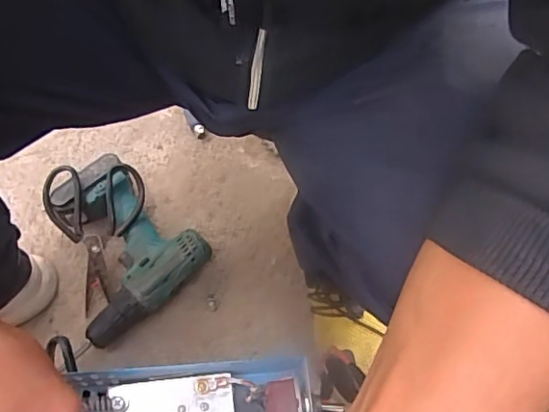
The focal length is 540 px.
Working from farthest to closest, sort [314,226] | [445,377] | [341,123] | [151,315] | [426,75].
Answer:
1. [151,315]
2. [314,226]
3. [341,123]
4. [426,75]
5. [445,377]

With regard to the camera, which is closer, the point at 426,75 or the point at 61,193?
the point at 426,75

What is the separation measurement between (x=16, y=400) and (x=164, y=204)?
1.757ft

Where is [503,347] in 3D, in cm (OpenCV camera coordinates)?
(8.6, 5.3, 20.6)

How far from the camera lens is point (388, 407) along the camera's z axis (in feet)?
0.705

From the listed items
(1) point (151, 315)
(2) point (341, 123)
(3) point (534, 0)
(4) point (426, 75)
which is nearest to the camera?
(3) point (534, 0)

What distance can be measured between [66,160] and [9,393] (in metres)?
0.613

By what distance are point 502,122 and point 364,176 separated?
12.1 centimetres

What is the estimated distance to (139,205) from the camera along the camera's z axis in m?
0.682

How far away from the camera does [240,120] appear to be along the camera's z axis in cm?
47.0

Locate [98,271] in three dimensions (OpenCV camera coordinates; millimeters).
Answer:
(-219, 82, 674)

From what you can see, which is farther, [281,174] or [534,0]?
[281,174]

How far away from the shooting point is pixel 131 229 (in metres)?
0.680

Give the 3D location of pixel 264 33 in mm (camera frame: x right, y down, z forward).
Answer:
(-7, -117, 370)

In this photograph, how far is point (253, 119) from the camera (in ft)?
1.518

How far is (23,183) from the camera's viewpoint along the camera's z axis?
0.762 metres

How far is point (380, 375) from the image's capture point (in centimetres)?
23.1

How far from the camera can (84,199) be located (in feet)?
2.240

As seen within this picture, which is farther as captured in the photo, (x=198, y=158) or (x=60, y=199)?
(x=198, y=158)

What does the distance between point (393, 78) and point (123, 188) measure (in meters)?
0.432

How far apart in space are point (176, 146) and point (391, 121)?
49.1 cm

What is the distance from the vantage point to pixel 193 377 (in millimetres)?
331

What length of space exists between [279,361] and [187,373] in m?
0.057
